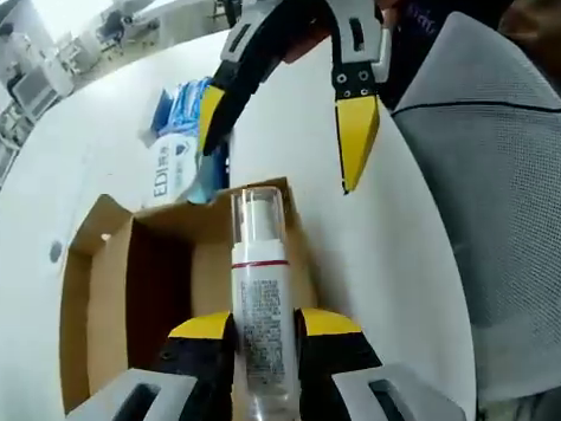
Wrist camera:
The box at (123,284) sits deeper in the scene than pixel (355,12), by 71mm.
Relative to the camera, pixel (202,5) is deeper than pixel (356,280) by 1520mm.
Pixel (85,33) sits 2540mm from the camera.
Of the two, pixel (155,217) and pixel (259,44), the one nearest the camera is pixel (259,44).
